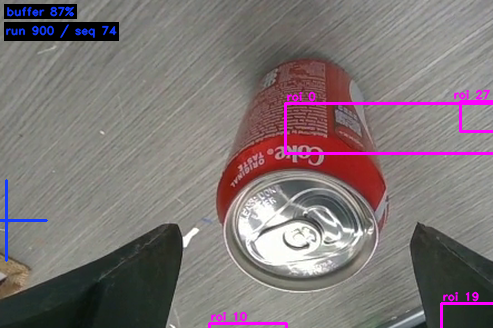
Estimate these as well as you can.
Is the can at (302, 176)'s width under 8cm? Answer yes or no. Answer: Yes
